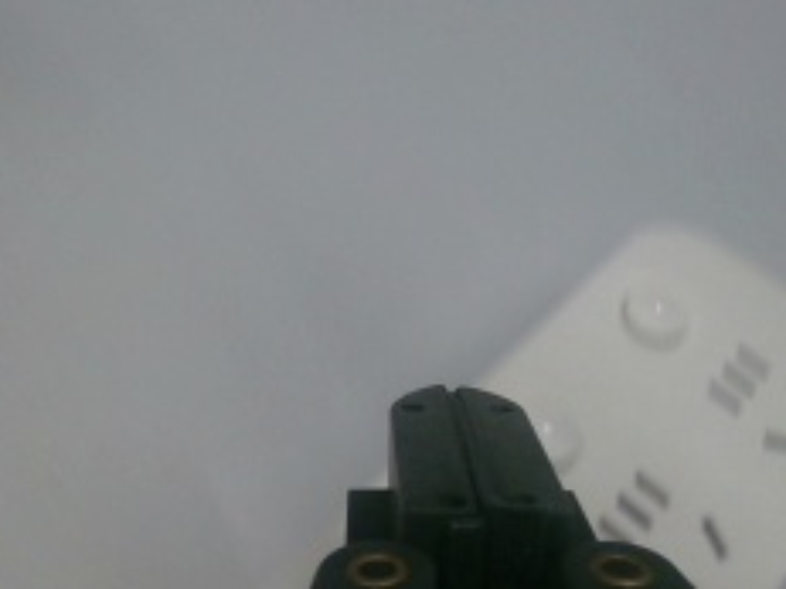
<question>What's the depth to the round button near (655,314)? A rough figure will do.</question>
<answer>It's about 16 centimetres away.</answer>
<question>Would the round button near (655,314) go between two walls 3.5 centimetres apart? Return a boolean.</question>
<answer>true</answer>
